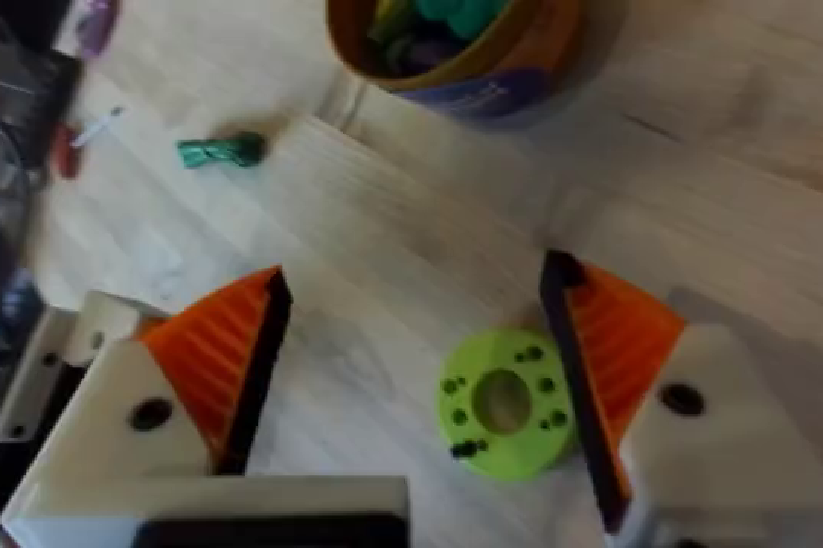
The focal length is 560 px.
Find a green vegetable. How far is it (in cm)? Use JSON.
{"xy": [221, 151], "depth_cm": 49.4}
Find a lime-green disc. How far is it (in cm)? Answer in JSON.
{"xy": [502, 402], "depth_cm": 35.0}
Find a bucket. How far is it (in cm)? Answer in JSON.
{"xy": [468, 54], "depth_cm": 29.0}
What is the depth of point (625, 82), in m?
0.358
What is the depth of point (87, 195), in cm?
64.9
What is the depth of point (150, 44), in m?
0.650
